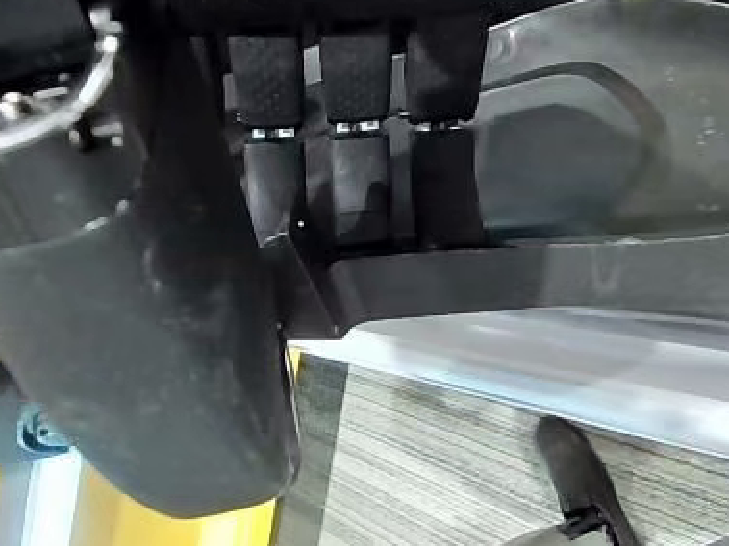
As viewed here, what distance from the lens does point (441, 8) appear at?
0.074m

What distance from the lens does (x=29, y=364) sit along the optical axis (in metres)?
0.063

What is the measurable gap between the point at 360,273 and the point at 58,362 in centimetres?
5.6

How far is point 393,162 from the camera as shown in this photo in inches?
4.37

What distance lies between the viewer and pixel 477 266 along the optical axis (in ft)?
0.359

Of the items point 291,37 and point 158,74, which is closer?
point 158,74

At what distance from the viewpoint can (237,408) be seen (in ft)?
0.258

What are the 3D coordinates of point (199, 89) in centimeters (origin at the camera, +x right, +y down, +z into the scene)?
(-1.9, -2.2, 6.5)

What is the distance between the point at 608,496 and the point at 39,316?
0.784m

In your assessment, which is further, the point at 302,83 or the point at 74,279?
the point at 302,83

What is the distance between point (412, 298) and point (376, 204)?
1.9 cm

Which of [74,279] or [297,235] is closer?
[74,279]

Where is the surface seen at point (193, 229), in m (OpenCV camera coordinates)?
(-0.019, -0.005, 0.062)

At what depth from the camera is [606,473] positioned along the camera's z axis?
75.0cm

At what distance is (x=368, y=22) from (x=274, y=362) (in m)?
0.060

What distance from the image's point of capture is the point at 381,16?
75 mm

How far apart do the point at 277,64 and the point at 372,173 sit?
0.089ft

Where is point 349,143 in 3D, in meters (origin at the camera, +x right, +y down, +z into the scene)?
(-0.003, -0.025, 0.111)

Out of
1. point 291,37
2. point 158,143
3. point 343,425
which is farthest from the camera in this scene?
point 343,425

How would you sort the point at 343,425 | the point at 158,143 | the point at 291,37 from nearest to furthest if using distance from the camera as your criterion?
the point at 158,143
the point at 291,37
the point at 343,425

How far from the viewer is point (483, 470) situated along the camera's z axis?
83.1 centimetres

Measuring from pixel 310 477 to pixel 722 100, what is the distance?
3.124 feet

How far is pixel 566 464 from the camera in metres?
0.754
